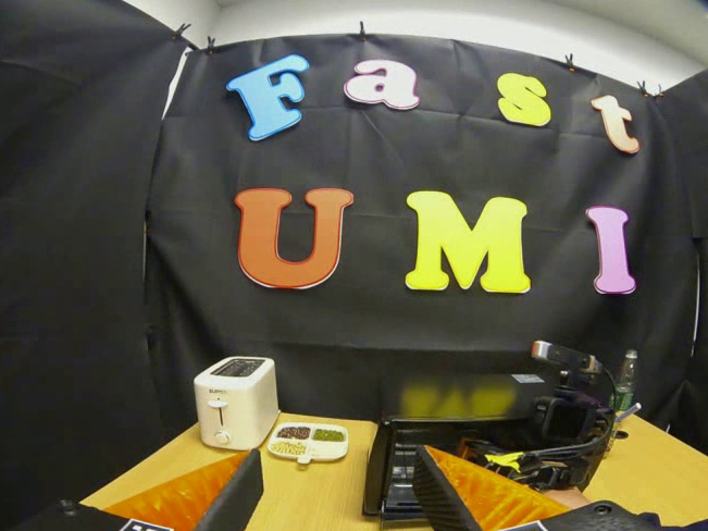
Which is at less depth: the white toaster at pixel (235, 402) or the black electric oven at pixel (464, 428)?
black electric oven
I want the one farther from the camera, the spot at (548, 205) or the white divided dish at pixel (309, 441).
spot at (548, 205)
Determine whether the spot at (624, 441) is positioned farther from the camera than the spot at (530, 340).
no
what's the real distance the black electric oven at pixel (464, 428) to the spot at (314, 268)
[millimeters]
594
